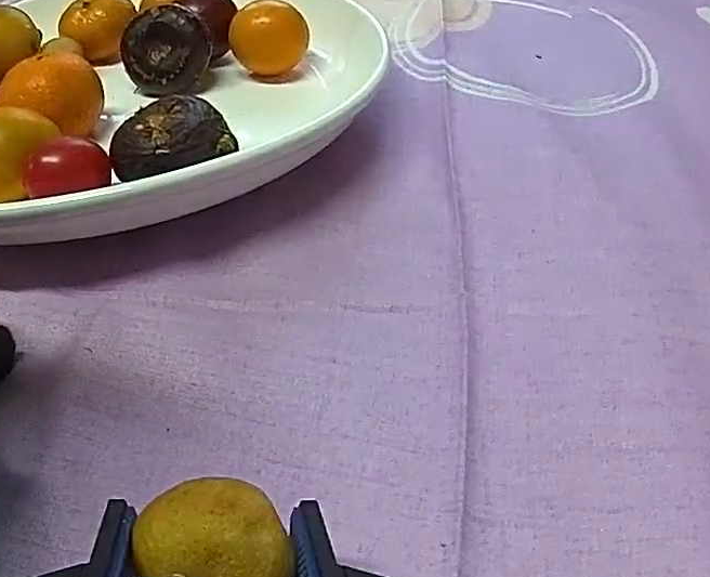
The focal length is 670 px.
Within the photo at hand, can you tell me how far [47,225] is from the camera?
0.615 feet

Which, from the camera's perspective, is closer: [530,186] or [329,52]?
[530,186]

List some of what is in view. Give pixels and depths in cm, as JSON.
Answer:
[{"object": "yellow fruit", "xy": [213, 551], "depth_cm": 9.8}]

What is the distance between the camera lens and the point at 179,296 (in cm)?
20.4

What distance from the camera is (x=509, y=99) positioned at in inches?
11.55

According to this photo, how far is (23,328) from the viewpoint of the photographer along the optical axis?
192mm

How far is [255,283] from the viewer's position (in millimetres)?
210

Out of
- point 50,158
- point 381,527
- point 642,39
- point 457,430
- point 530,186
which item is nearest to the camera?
point 381,527

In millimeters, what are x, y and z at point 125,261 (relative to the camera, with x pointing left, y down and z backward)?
(77, -10, -216)

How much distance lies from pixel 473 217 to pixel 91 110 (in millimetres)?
156

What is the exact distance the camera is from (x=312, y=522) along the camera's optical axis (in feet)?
0.362

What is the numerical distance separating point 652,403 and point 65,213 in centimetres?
17.8

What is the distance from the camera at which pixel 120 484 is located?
0.507 feet

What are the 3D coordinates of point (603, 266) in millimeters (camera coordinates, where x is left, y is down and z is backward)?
(-85, -9, -215)

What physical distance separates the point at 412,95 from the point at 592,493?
197mm

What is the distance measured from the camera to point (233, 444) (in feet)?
0.545

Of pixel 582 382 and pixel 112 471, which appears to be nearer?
pixel 112 471

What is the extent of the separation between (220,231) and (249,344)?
5.4 centimetres
